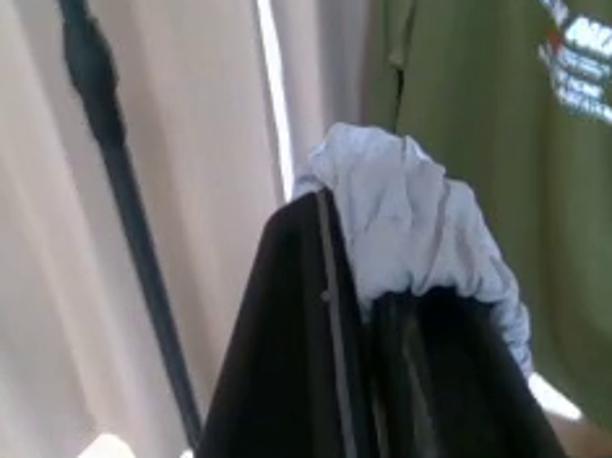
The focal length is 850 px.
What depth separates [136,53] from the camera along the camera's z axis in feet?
2.615

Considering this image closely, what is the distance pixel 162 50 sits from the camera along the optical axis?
793mm

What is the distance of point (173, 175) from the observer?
91.4cm

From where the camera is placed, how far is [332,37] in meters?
0.822

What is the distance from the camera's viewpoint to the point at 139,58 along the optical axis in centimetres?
80.1

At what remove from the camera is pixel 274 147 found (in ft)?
2.945

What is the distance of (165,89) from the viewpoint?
82.7 cm

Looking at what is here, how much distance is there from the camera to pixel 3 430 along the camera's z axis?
1.142 metres
